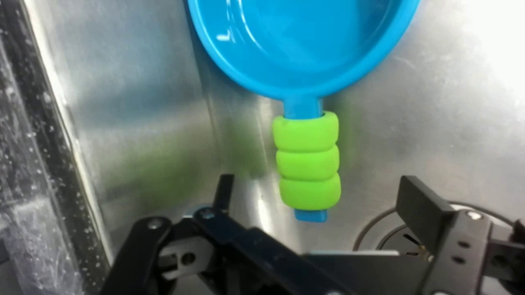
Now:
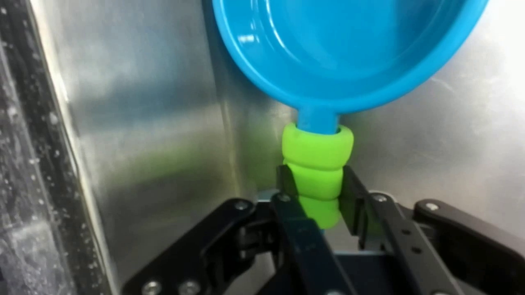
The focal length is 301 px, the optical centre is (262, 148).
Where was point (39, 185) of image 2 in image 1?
[37, 157]
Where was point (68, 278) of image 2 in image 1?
[66, 242]
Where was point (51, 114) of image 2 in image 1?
[45, 93]
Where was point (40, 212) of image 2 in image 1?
[39, 181]
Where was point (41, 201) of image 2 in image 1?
[39, 171]
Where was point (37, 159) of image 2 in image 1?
[33, 133]
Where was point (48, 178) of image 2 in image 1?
[45, 150]
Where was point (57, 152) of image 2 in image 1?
[52, 127]
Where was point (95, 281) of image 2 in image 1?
[90, 245]
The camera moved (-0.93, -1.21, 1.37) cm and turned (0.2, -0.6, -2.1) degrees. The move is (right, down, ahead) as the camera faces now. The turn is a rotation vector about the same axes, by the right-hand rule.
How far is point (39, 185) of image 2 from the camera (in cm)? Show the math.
In image 1: (37, 157)
Lens distortion: small
Without the rotation = (37, 157) rotated by (-0.2, 0.6, 2.1) degrees = (42, 150)
Shift in y = 150 − 185 = -35 px
Pixels from centre = 150 − 148 = 2 px
Depth = (focal length × move down − pixels from centre × move ahead) / shift = (301 × (-1.21) − 2 × 1.37) / (-35) = (-364.21 − 2.74) / (-35) = -366.95 / (-35) = 10.5 cm
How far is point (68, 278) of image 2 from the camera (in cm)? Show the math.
In image 1: (66, 242)
Lens distortion: small
Without the rotation = (66, 242) rotated by (-0.2, 0.6, 2.1) degrees = (67, 235)
Shift in y = 235 − 278 = -43 px
Pixels from centre = 235 − 148 = 87 px
Depth = (focal length × move down − pixels from centre × move ahead) / shift = (301 × (-1.21) − 87 × 1.37) / (-43) = (-364.21 − 119.19) / (-43) = -483.4 / (-43) = 11.2 cm
